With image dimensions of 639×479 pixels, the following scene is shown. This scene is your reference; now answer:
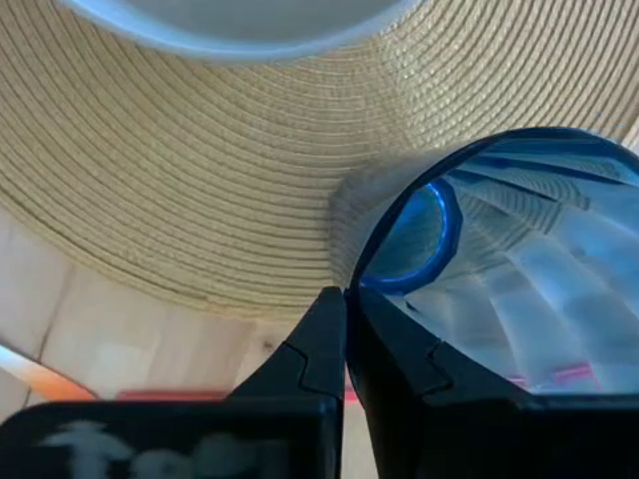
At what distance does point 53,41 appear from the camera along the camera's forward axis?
0.17 meters

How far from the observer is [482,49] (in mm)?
204

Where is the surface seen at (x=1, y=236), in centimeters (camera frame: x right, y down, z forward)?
(-14.1, -0.1, 18.9)

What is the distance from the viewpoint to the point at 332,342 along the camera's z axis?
2.96 inches

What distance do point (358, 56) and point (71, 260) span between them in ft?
0.53

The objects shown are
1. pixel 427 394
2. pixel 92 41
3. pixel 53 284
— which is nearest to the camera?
pixel 427 394

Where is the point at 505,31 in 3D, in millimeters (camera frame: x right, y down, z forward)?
(88, -98, 203)

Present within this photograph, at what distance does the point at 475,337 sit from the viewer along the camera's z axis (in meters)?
0.15

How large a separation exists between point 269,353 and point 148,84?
14.1 cm

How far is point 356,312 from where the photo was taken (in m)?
0.09

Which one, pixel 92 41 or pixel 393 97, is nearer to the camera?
pixel 92 41

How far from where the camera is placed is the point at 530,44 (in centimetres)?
20.7

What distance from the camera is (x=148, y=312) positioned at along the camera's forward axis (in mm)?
209

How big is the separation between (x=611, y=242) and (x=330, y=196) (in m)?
0.12

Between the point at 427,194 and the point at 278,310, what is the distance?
92 millimetres

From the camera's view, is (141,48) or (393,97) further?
(393,97)

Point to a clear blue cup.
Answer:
[546, 266]

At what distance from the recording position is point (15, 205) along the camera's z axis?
18.6cm
